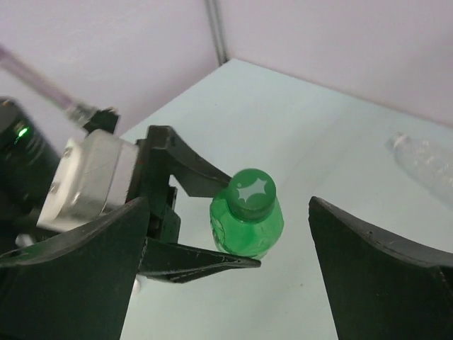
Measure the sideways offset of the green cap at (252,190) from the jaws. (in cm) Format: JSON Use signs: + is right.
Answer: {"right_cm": 1.5}
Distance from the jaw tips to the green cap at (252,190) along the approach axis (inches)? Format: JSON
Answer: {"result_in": 0.6}
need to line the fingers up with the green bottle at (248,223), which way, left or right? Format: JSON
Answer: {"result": "right"}
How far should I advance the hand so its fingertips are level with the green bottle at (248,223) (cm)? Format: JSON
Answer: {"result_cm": 1.1}
